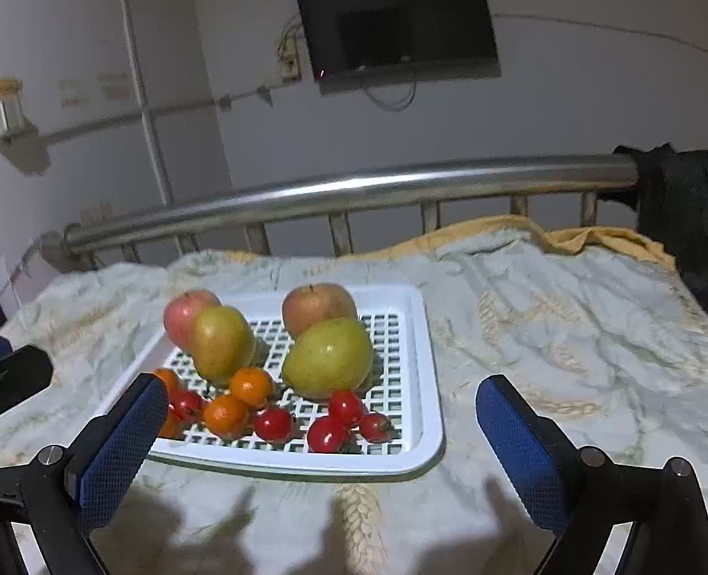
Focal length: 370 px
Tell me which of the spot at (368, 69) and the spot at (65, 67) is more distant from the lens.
The spot at (368, 69)
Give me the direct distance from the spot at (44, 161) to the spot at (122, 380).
0.693 m
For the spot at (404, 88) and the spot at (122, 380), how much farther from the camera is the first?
1.033 m
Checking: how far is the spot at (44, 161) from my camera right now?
0.618 m
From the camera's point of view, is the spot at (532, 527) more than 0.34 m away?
No
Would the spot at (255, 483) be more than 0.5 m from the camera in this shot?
No
